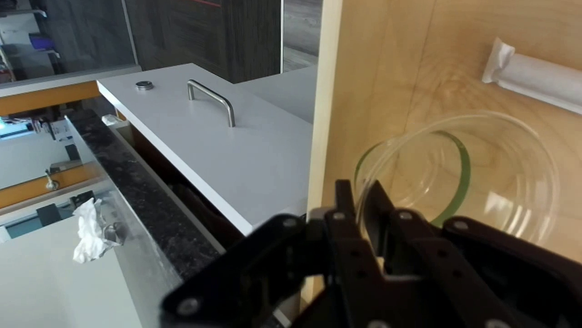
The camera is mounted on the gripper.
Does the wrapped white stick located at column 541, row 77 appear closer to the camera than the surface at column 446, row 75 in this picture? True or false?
true

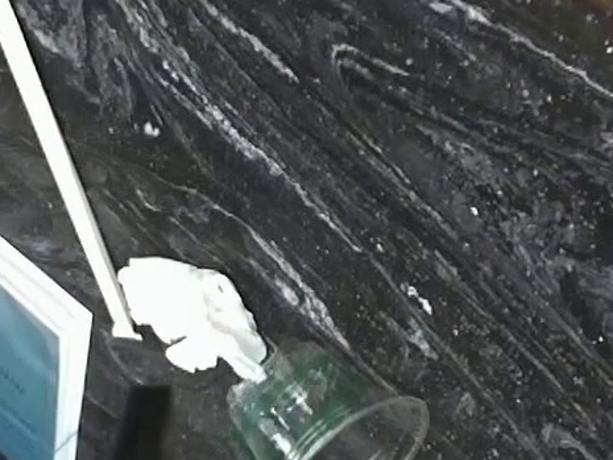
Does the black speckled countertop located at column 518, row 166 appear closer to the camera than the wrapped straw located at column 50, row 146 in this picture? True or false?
true

